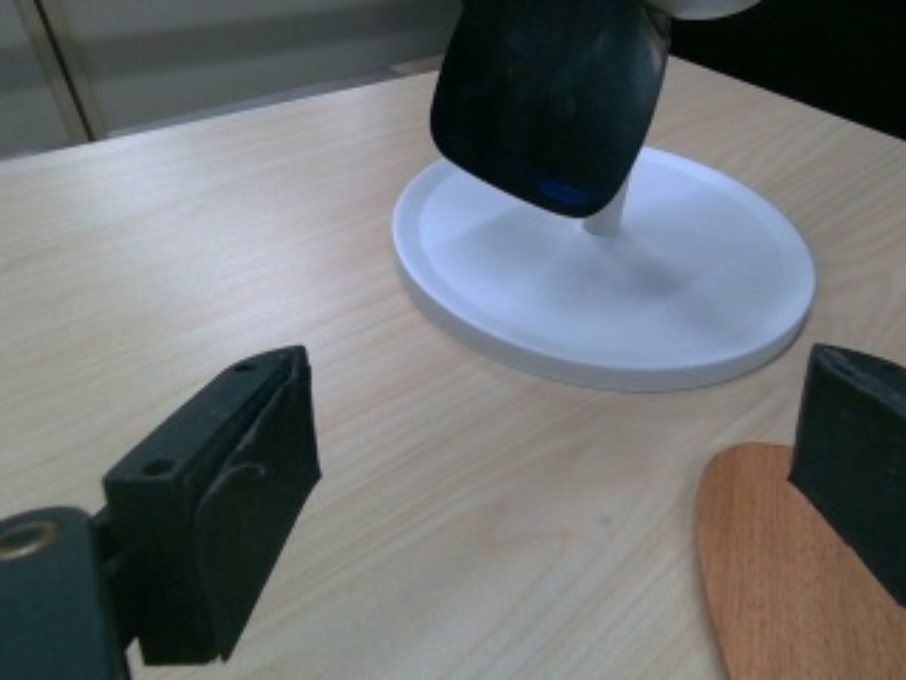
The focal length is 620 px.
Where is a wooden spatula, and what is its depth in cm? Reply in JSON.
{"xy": [811, 621], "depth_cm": 16.9}
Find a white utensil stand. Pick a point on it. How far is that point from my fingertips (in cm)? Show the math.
Where the fingertips would meet: pixel (546, 380), depth: about 11.4 cm
White utensil stand: pixel (649, 298), depth: about 27.1 cm
Forward = object depth - fingertip depth = 27.1 - 11.4 = 15.7 cm
Right of the fingertips: about 5.9 cm
Down from the fingertips: about -2.6 cm
Straight-line distance = sqrt(forward^2 + right^2 + down^2) = sqrt(15.7^2 + 5.9^2 + (-2.6)^2) = 17.0 cm
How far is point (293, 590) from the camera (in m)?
0.175
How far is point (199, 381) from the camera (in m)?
0.231
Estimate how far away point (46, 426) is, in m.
0.211
